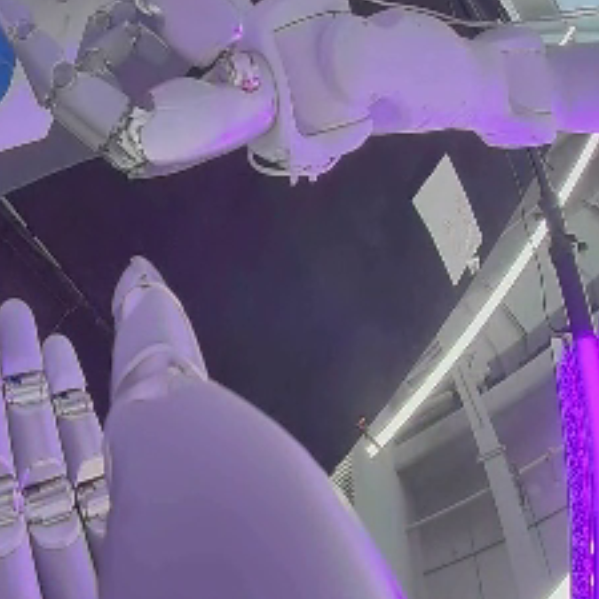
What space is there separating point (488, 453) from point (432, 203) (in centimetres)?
160.7

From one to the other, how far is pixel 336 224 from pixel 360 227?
7.9 cm

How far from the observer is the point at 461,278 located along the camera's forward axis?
1.289 metres

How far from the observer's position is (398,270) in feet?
3.956

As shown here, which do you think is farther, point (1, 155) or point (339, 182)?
point (339, 182)

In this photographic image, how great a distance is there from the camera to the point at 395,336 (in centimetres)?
122.7

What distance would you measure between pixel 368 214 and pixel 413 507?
2.239 metres

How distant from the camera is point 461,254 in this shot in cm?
127.5

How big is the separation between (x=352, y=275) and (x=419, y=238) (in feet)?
0.859

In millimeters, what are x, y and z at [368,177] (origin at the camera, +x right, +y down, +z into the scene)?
(225, -307, 1148)

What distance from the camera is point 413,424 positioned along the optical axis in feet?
10.251

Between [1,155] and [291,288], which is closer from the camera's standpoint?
[1,155]

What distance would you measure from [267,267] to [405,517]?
2.332 m

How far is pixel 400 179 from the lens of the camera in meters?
1.178

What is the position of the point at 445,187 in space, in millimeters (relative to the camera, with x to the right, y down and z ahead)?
(508, -314, 1227)

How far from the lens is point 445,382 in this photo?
3034 mm

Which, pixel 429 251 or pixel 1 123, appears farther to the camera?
pixel 429 251

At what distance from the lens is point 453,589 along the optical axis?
84.57 inches

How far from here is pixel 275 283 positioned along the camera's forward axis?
3.523 feet

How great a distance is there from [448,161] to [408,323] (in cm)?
46.5

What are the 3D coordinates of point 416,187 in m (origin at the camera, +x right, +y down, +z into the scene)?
(0.392, -0.299, 1.196)
